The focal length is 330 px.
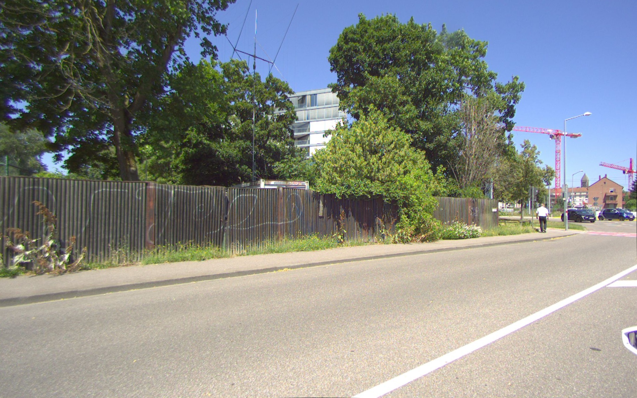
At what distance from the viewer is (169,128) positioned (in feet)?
49.5

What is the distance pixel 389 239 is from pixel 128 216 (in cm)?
949

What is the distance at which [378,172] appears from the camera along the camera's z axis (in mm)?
16044

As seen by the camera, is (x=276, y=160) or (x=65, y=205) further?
(x=276, y=160)

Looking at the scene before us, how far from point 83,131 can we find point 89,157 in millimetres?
6394

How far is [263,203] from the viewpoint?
1068 cm

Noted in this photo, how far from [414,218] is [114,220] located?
11254 millimetres

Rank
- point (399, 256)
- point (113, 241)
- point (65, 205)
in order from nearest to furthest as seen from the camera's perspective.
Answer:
point (65, 205) < point (113, 241) < point (399, 256)

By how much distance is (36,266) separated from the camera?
7.29 m

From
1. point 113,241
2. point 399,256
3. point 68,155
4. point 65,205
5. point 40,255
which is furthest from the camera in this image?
point 68,155

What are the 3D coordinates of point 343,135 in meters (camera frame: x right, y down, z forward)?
(1.20, -3.36, 17.31)

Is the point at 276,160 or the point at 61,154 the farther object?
the point at 276,160

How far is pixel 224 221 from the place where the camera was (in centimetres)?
997

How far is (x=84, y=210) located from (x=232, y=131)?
23226 millimetres

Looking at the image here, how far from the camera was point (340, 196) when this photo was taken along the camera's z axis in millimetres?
12674

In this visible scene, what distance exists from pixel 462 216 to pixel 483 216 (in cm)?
226

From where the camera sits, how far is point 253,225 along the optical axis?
10.5 metres

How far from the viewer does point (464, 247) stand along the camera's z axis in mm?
12318

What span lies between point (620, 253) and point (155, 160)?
4468cm

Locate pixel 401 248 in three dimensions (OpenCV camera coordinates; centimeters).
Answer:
(277, 157, 1129)

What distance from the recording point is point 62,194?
766 cm

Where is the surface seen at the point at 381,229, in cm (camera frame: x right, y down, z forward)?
(256, 112, 1386)

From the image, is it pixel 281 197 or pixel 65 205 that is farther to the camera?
pixel 281 197
